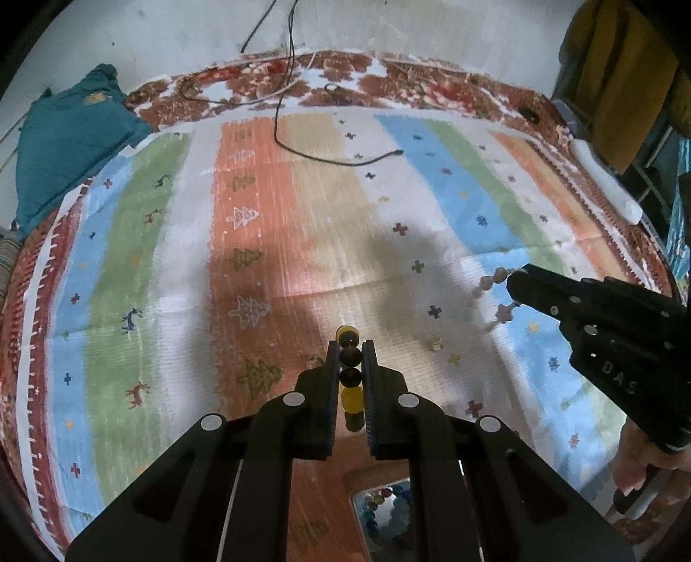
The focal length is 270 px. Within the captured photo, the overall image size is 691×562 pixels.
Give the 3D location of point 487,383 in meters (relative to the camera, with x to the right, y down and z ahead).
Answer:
(0.144, 0.102, 0.238)

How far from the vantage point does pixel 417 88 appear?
0.59 m

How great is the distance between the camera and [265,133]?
1.305 feet

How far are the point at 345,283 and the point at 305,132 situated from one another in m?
0.31

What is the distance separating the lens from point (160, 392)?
0.19m

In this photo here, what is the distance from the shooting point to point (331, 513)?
0.527 feet

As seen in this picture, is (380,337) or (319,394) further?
(380,337)

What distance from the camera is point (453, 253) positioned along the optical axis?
31.4cm

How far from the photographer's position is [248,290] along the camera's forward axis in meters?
0.26

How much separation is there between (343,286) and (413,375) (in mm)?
115

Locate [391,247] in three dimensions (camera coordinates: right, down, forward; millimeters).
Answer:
(49, -44, 307)

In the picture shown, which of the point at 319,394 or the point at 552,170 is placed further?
the point at 552,170

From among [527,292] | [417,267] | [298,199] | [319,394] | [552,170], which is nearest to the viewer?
[319,394]

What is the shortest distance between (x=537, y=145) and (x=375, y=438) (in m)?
0.97

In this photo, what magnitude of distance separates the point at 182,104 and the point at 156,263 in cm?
50.6

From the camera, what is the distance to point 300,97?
19.53 inches

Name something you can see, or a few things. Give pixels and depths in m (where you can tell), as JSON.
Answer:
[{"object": "open box", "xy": [380, 519]}, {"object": "yellow-and-dark beaded bracelet", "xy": [351, 376]}, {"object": "small lone bead", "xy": [434, 344], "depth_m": 0.256}, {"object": "bedspread", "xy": [302, 241], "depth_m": 0.297}]

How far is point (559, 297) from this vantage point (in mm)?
107
